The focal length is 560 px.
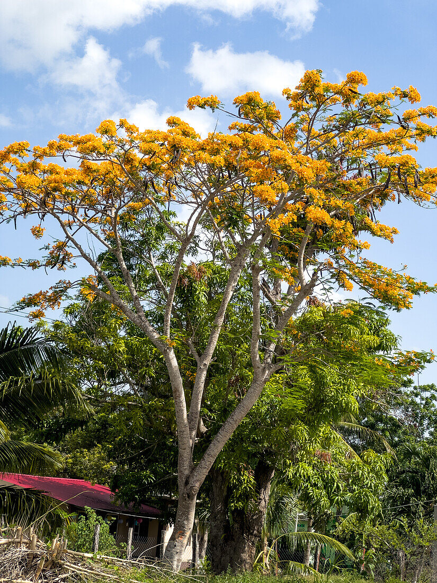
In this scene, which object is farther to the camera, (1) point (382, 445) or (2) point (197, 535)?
(1) point (382, 445)

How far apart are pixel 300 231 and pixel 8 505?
6.41 meters

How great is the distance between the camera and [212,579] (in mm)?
8211

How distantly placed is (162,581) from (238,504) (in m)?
4.64

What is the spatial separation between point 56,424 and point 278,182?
8.02m

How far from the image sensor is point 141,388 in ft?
41.5

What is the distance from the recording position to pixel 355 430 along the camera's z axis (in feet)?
61.0

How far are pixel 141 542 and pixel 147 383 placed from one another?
6.32 metres

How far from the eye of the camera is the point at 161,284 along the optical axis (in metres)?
10.4

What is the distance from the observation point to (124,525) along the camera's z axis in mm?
19953

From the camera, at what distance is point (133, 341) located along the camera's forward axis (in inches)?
450

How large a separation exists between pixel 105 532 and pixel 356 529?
4901mm

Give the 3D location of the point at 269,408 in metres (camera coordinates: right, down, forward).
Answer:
(1.01, 2.31, 11.10)

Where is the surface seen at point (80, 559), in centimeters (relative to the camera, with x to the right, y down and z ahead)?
(-135, 262, 548)

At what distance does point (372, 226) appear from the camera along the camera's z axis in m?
10.2

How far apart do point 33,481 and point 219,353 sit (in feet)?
26.6

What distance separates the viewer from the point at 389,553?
11.2m

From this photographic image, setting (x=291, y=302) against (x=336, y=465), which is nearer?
(x=291, y=302)

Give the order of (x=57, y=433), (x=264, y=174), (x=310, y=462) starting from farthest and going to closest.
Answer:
(x=57, y=433) → (x=310, y=462) → (x=264, y=174)

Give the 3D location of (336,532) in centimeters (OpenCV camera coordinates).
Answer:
(282, 578, 1348)

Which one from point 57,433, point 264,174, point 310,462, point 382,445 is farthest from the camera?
point 382,445

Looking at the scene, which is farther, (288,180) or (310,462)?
(310,462)

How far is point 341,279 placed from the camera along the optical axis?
9.42 meters
